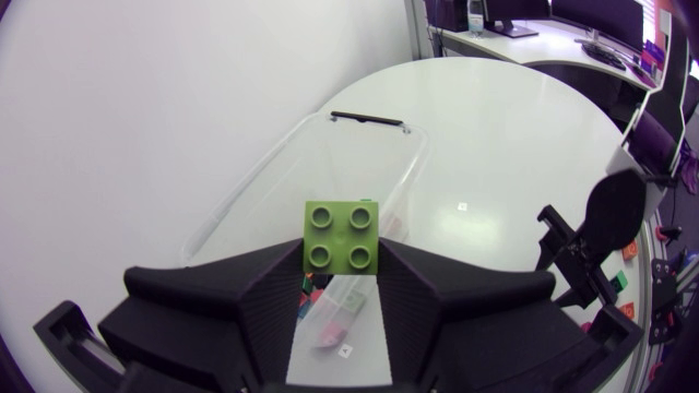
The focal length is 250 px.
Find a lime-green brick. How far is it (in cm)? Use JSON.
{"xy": [341, 236], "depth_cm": 10.0}
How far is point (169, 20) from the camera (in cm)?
31.1
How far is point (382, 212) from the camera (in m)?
0.210
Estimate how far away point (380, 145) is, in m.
0.324
